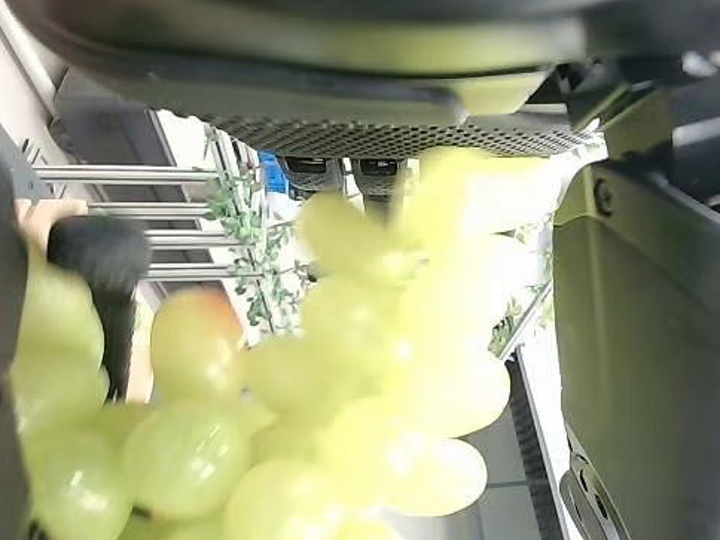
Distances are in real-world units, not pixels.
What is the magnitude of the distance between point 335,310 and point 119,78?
5.5 cm

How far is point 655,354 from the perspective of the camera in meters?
0.062

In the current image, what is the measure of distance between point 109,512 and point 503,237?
0.096 meters

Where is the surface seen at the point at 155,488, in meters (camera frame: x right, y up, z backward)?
(-0.038, -0.041, -0.088)

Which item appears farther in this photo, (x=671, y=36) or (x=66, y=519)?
(x=66, y=519)

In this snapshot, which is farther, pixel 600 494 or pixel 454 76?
pixel 600 494

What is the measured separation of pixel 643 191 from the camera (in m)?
0.057

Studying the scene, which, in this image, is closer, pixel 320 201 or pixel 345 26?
pixel 345 26

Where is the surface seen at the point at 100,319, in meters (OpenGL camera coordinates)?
(-0.055, -0.011, -0.102)

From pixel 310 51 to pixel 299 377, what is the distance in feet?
0.212

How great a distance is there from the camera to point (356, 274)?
0.100 metres

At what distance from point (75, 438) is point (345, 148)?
0.076 metres

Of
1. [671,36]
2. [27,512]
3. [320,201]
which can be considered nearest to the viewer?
[671,36]

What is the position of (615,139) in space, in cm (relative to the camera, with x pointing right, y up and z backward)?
(3.7, 1.9, -6.3)

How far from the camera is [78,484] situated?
84 millimetres

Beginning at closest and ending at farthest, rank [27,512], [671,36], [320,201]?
[671,36], [27,512], [320,201]

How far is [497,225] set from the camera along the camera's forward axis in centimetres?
9.9

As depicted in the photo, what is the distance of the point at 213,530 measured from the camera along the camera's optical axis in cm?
9.1

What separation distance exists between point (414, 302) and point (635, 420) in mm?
47

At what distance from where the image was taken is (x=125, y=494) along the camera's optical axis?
88mm

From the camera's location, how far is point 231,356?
10.0cm

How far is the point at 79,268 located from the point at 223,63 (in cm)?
6.2

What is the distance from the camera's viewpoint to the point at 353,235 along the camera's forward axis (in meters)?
0.103
